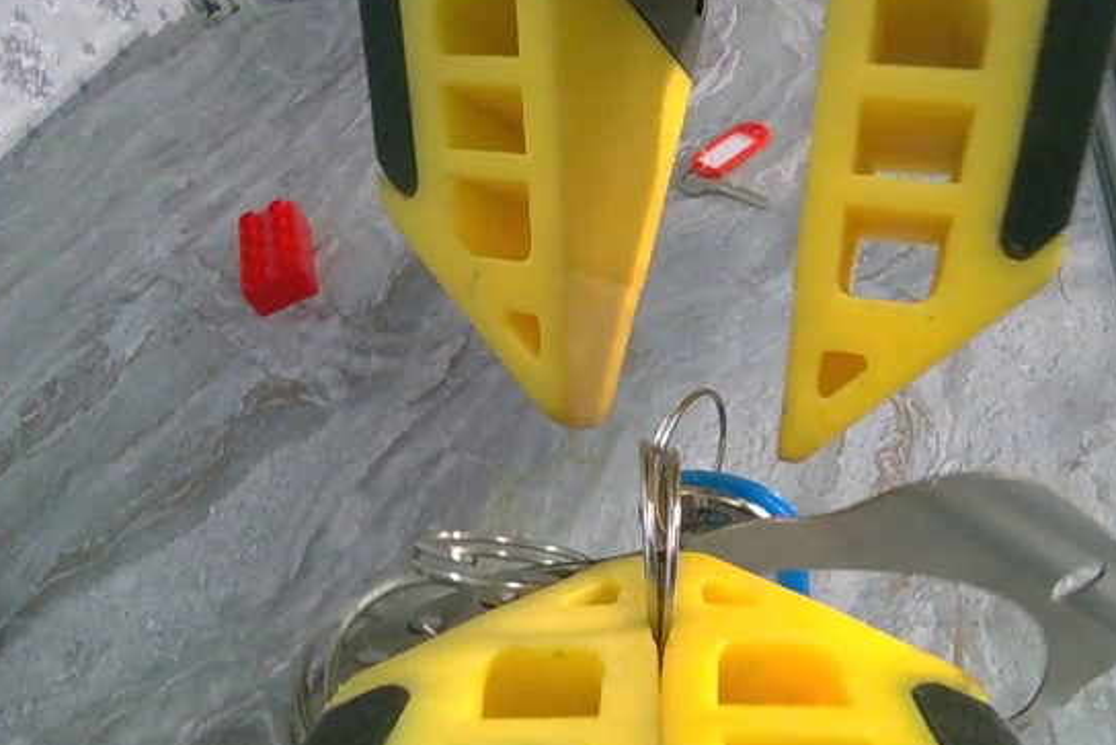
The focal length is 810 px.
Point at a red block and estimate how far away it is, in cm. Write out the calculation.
Position in the image: (275, 247)
Endpoints: (240, 262), (313, 251)
Size in pixels = √((313 − 240)² + (262 − 251)²) = 74 px
Physical size ≈ 3.6 cm
Distance = focal length × physical size ÷ size in pixels = 810 × 3.6 ÷ 74 = 39.4 cm
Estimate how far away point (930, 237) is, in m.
0.09
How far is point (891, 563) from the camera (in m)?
0.12
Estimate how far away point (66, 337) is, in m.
0.43
